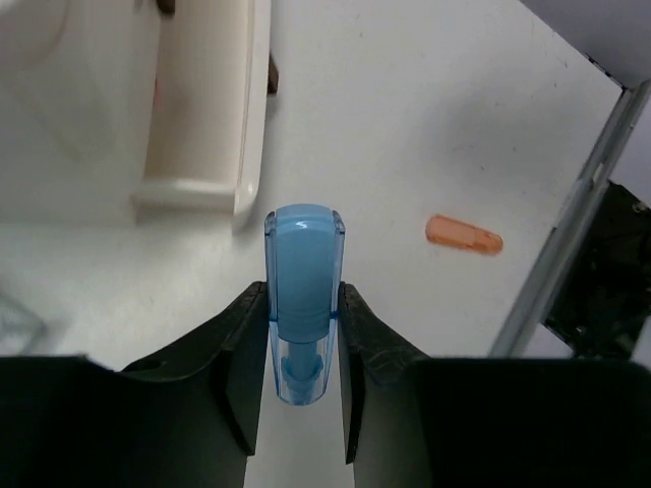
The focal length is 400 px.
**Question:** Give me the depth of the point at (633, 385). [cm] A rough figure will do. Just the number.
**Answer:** 3

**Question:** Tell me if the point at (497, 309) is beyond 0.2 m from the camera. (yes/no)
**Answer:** Yes.

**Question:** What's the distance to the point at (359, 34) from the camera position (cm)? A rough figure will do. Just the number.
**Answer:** 43

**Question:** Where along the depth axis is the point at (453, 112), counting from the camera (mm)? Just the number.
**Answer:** 443

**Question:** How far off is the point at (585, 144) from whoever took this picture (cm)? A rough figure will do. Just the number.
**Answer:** 48

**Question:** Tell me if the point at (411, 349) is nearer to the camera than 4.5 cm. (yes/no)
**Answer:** No.

